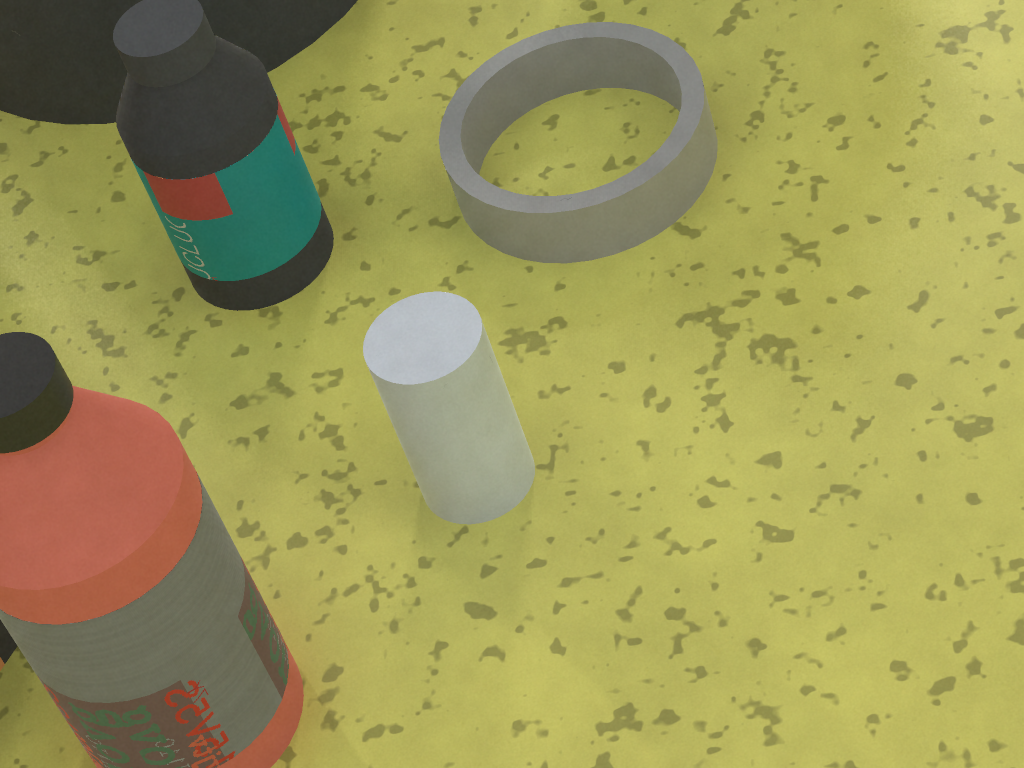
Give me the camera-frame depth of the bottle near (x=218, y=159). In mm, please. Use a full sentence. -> The depth of the bottle near (x=218, y=159) is 855 millimeters.
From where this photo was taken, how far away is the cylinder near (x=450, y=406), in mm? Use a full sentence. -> From where the picture was taken, the cylinder near (x=450, y=406) is about 779 millimeters away.
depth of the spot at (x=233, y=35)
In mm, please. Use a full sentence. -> The distance between the lens and the spot at (x=233, y=35) is 968 millimeters.
